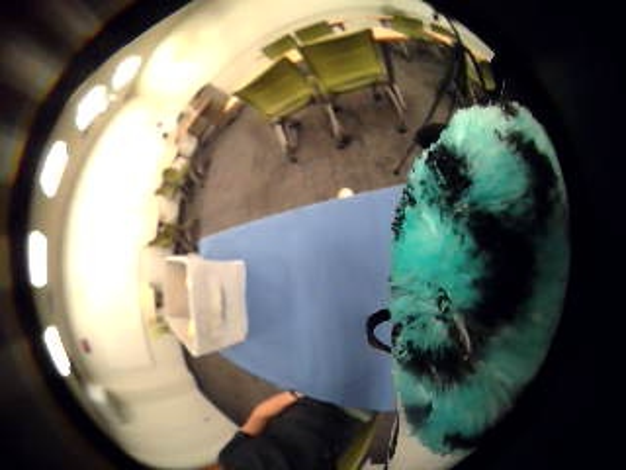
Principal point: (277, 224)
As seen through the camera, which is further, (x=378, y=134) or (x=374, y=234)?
(x=378, y=134)

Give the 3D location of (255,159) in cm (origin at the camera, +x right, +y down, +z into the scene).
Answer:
(-25.9, -74.3, 163.2)

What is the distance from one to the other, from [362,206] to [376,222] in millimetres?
40

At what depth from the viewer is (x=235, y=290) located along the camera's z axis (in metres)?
0.384

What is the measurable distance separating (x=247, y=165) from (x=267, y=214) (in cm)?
74.8

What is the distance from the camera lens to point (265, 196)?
140.2cm

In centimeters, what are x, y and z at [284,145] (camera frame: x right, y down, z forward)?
(5.8, -71.1, 126.8)

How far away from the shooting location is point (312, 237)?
0.314 metres

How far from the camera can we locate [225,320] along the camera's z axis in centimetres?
33.7

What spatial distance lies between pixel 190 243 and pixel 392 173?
8.020ft

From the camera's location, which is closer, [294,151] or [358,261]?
[358,261]

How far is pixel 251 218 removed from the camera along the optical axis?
1443mm

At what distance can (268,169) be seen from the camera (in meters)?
1.456

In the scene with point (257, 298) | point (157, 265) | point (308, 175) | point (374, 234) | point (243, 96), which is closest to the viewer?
point (374, 234)

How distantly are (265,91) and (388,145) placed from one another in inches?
34.93

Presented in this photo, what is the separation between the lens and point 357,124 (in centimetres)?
96.2

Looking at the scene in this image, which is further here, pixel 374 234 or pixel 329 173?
pixel 329 173

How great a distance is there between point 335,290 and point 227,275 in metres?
0.263

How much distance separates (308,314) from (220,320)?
0.707ft

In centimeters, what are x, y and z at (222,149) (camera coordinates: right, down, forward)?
(-91.2, -122.5, 222.8)

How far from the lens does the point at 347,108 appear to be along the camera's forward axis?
1033mm

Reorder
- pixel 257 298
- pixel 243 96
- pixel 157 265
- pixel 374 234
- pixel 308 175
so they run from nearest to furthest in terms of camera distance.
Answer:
1. pixel 374 234
2. pixel 257 298
3. pixel 243 96
4. pixel 308 175
5. pixel 157 265

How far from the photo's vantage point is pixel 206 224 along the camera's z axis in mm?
1950
